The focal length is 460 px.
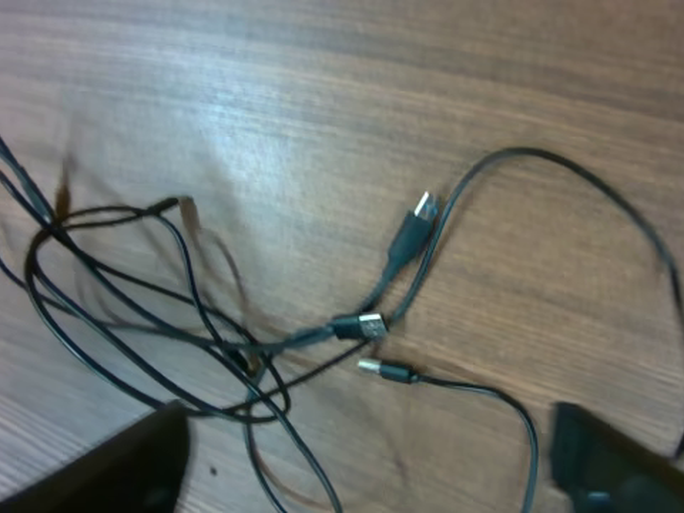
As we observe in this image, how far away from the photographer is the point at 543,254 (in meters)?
0.22

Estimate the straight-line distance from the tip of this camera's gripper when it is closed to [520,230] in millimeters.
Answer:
164

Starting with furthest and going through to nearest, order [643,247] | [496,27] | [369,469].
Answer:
[369,469], [496,27], [643,247]

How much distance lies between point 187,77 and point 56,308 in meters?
0.18

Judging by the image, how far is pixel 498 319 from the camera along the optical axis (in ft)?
0.76

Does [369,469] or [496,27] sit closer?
[496,27]

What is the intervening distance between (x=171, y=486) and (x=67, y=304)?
28.1cm

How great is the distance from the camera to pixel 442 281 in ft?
0.79

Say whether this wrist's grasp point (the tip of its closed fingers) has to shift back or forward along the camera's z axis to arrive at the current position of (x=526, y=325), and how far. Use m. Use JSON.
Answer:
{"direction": "forward", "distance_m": 0.132}

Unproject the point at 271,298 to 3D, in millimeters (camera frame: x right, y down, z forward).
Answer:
(-40, 24, 274)

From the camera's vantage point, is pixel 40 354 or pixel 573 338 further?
pixel 40 354

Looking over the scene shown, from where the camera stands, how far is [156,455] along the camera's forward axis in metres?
0.08

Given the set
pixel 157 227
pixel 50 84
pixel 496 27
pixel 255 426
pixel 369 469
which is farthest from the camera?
pixel 50 84

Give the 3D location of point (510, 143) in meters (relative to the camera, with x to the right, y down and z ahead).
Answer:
(0.086, -0.058, 0.229)

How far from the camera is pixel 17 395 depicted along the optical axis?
1.115ft

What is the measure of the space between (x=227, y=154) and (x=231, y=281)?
0.250 ft

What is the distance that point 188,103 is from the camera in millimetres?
292

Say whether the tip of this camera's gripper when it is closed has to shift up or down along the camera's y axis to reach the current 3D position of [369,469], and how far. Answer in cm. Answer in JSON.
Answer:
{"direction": "down", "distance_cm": 8.3}

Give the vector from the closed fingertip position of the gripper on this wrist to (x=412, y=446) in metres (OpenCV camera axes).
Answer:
(0.031, 0.068, 0.152)

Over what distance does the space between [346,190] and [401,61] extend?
0.246 ft

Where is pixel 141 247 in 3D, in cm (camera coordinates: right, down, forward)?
(-12.7, -0.6, 30.4)

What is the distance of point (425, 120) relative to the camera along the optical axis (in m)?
0.24

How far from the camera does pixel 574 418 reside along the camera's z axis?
8.4 cm

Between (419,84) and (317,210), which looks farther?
(317,210)

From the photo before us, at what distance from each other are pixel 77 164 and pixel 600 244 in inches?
12.76

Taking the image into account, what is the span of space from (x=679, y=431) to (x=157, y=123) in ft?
1.10

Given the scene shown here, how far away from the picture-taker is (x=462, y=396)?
23.8 cm
